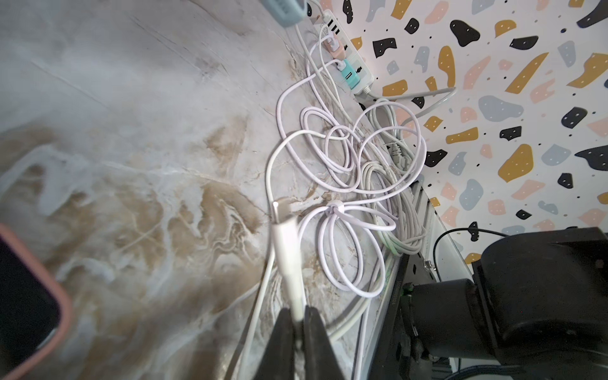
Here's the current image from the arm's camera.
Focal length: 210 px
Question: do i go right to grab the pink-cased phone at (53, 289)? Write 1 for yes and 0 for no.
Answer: 0

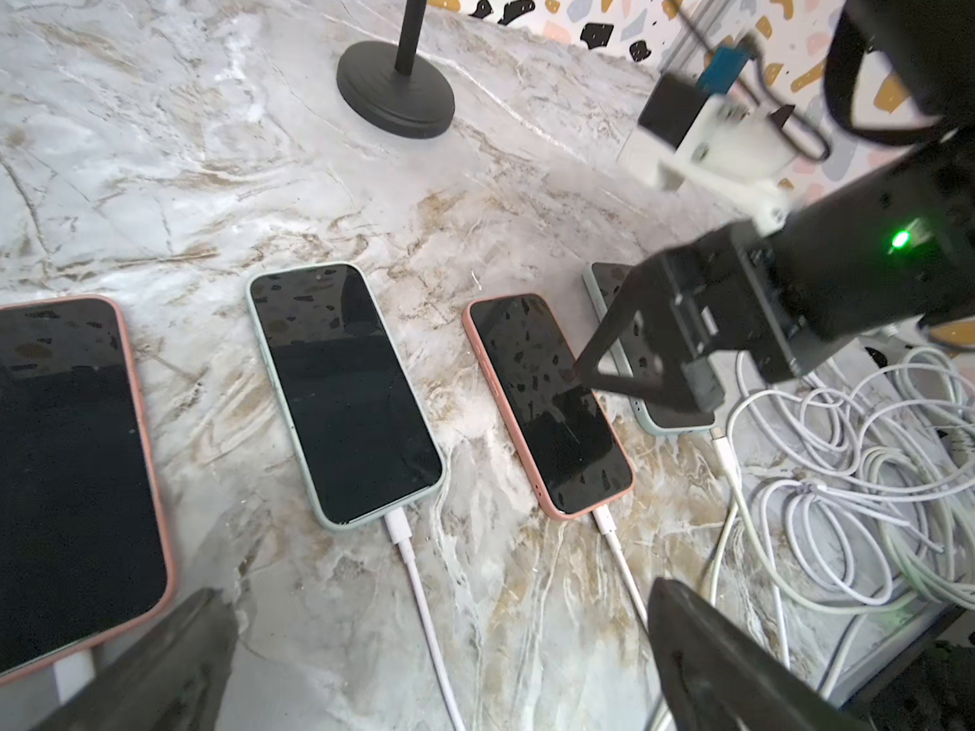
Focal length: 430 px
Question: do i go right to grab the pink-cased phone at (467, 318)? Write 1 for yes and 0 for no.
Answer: 1

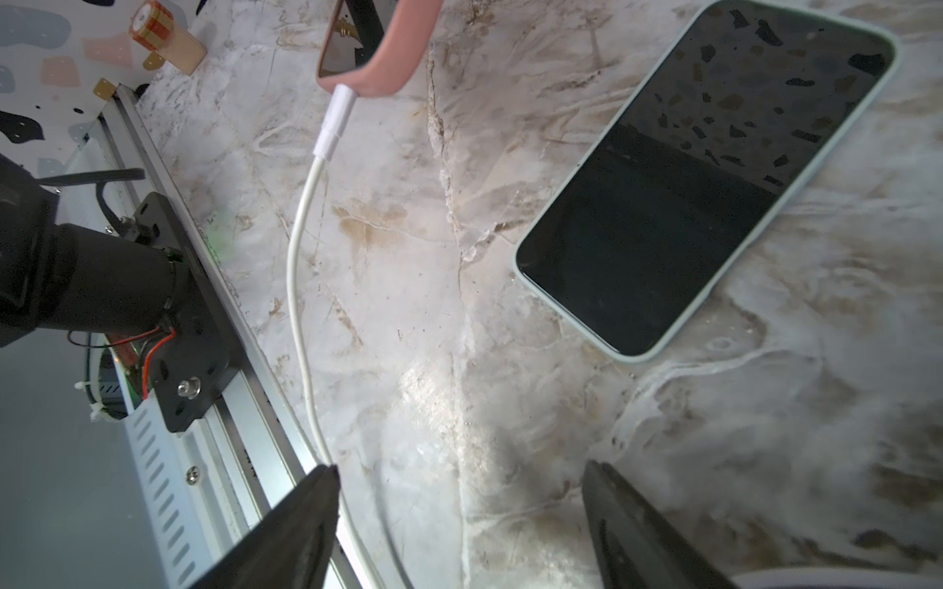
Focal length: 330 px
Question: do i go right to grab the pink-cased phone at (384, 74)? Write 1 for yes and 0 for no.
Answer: 0

